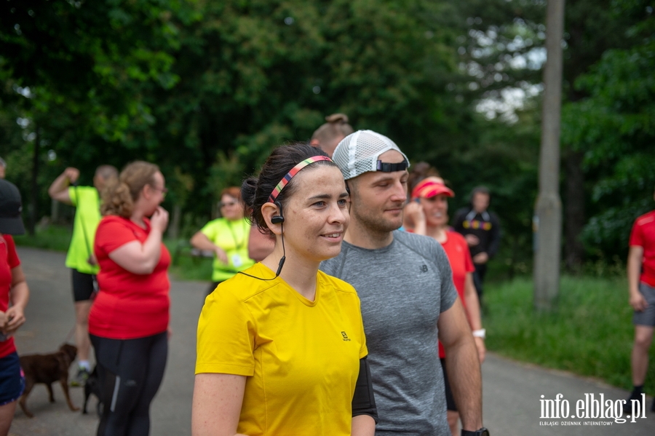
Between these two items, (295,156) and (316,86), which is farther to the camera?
(316,86)

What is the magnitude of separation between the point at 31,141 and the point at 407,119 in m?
16.1

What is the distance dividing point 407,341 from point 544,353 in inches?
232

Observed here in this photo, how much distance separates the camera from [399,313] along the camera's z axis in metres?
2.40

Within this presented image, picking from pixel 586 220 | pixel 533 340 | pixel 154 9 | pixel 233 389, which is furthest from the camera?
pixel 586 220

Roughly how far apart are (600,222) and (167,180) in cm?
1445

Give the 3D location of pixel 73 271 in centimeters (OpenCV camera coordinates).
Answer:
(-267, 57, 618)

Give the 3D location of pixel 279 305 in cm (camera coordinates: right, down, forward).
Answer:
(-15, 27, 181)

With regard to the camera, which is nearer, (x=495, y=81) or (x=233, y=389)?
(x=233, y=389)

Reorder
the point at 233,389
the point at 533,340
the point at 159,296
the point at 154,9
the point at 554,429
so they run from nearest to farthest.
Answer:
the point at 233,389
the point at 159,296
the point at 554,429
the point at 533,340
the point at 154,9

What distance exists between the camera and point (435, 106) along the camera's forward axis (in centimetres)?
2273

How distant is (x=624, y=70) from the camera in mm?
11375

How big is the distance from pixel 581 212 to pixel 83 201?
17.1 metres

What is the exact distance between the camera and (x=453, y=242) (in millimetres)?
4477

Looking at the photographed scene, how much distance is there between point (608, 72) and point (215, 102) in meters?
13.0

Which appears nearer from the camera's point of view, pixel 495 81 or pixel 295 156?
pixel 295 156

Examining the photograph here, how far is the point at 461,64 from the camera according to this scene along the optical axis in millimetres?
20938

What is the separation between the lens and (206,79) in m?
20.0

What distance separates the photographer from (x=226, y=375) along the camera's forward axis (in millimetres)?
1669

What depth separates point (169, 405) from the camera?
5.76 metres

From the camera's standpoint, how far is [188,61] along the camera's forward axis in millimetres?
20312

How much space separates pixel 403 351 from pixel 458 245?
218 cm

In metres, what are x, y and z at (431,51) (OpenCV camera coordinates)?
(3.75, -6.03, 21.27)
